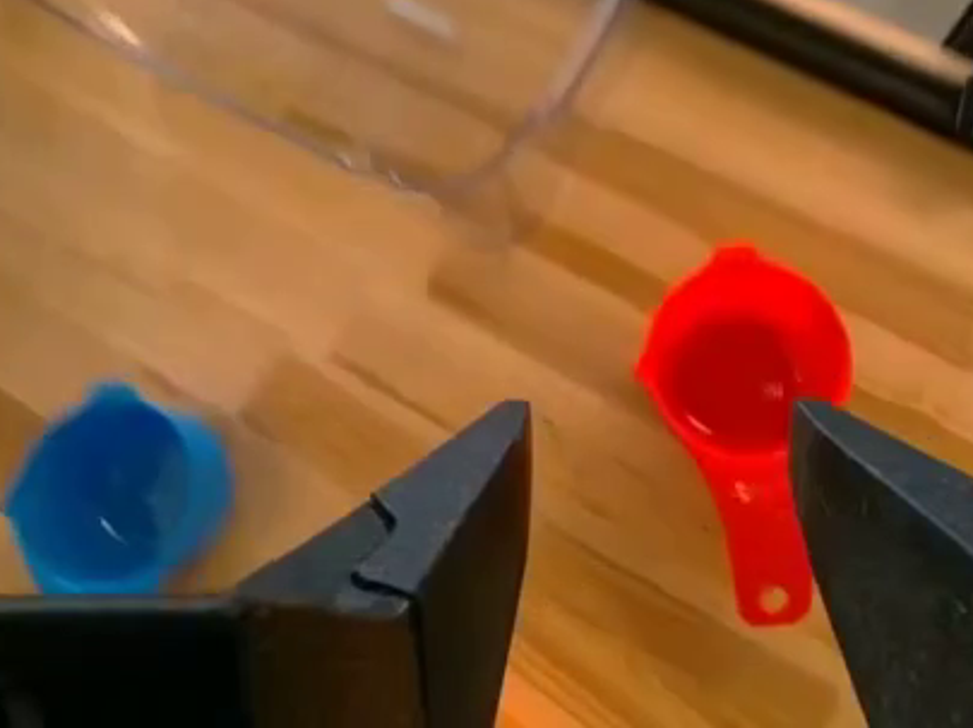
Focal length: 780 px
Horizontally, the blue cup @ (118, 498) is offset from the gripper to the left.
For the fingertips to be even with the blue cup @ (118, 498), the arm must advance 7.7 in.
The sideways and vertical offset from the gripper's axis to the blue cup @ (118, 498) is 8.9 in left and 5.9 in down.
